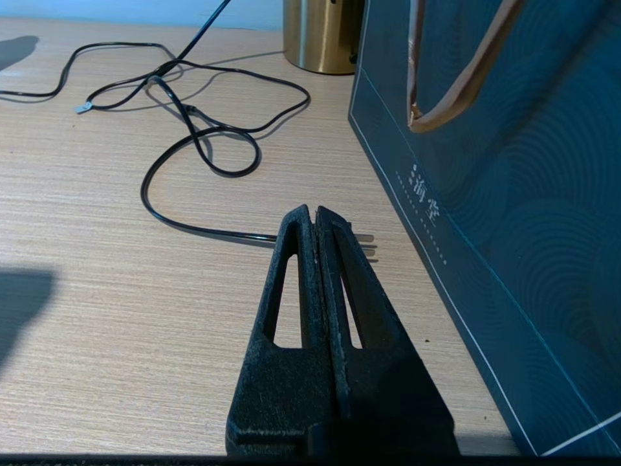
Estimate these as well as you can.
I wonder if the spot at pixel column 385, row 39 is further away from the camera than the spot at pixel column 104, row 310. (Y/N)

Y

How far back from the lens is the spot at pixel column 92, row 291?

9.6 inches

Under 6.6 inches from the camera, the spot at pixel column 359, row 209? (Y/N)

N

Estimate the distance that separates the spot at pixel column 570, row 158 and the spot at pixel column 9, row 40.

23.5 inches

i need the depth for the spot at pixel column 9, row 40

18.8 inches

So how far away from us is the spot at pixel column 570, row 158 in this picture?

6.1 inches

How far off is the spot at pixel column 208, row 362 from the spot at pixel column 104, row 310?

2.8 inches

